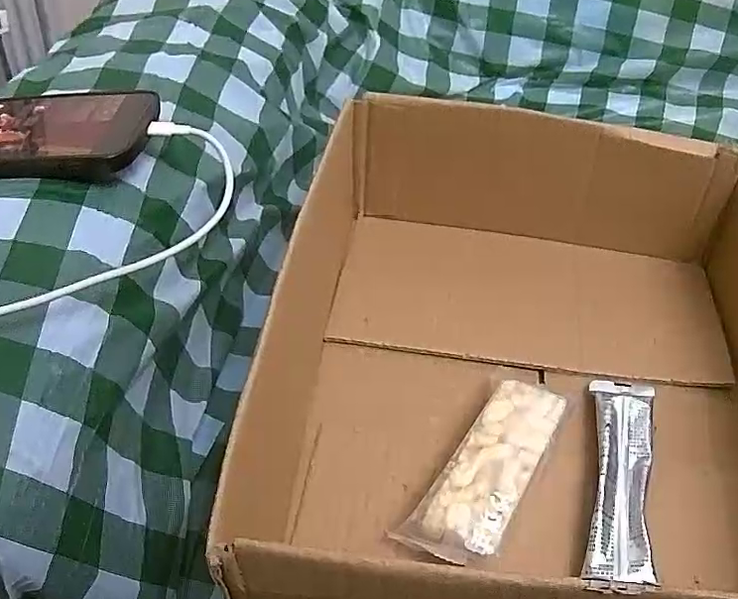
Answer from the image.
Q1. How far is the surface at (x=239, y=146) located from the surface at (x=712, y=97)?
1: 23.7 cm
2: 34.7 cm
3: 74.3 cm
4: 50.8 cm
A1. 4: 50.8 cm

Q2. Which of these two is further from the camera: the surface at (x=46, y=558), the surface at (x=239, y=146)?
1: the surface at (x=239, y=146)
2: the surface at (x=46, y=558)
A2. 1: the surface at (x=239, y=146)

Q3. From this vantage point, how far off is the surface at (x=18, y=238)?
1: 16.4 cm
2: 33.4 cm
A3. 2: 33.4 cm

Q4. Depth reading at the surface at (x=712, y=97)?
1: 70.4 cm
2: 125.4 cm
A4. 1: 70.4 cm

Q5. Let me check the distance from the surface at (x=46, y=558) to the surface at (x=243, y=19).
1: 44.3 cm
2: 242.7 cm
3: 78.1 cm
4: 137.6 cm
A5. 1: 44.3 cm

Q6. Give me the range from the camera to the surface at (x=243, y=19).
1: 56.5 cm
2: 27.3 cm
A6. 1: 56.5 cm

Q7. Camera distance of the surface at (x=99, y=183)?
1: 19.3 cm
2: 9.9 cm
3: 73.4 cm
4: 37.6 cm
A7. 4: 37.6 cm

